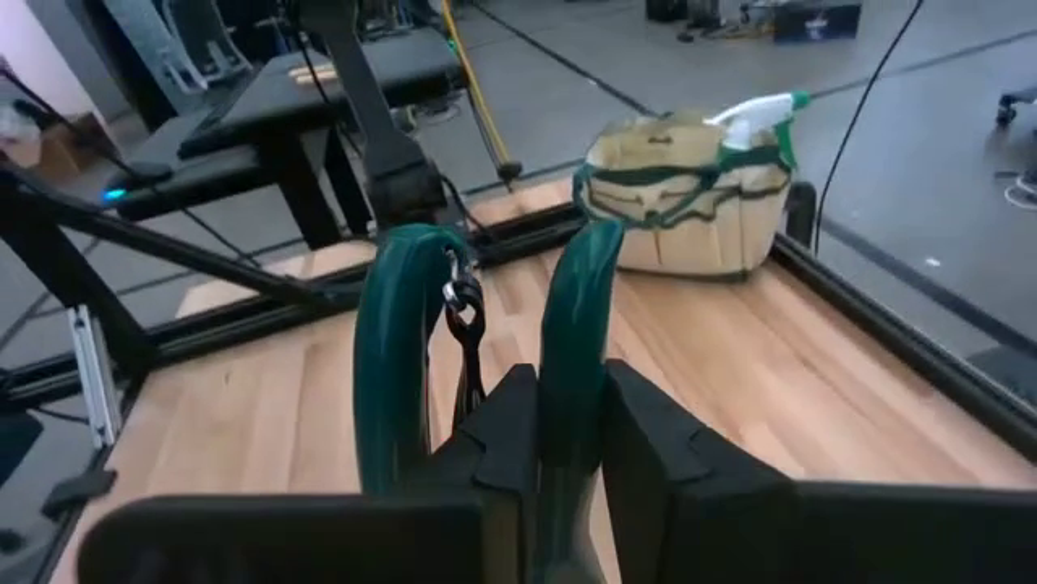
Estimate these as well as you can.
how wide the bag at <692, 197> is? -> 8 inches
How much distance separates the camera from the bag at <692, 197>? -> 19 inches
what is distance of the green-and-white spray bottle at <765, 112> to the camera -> 19 inches
